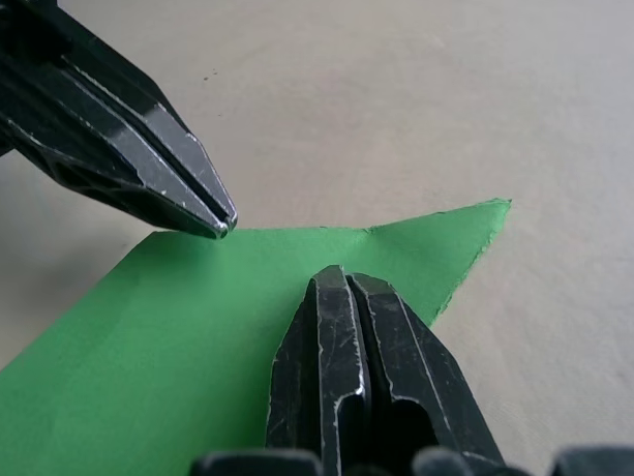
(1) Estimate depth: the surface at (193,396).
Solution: The surface at (193,396) lies at roughly 9.0 cm from the camera.
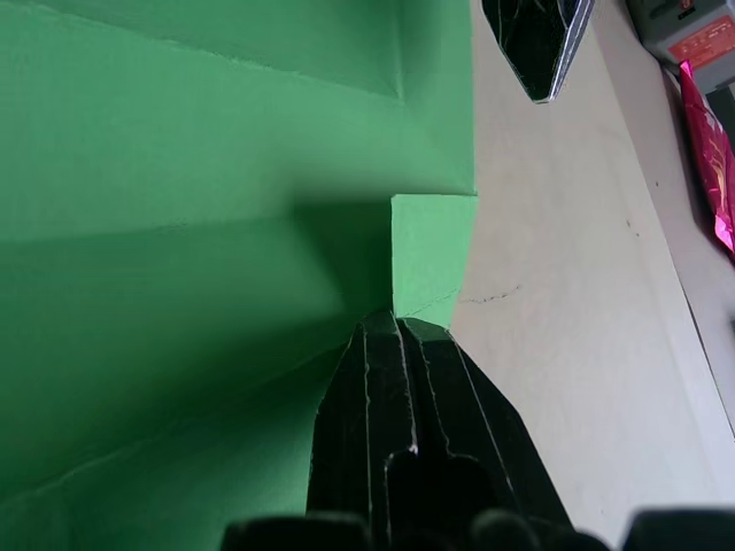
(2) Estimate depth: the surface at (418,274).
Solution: The surface at (418,274) lies at roughly 11.4 cm from the camera.
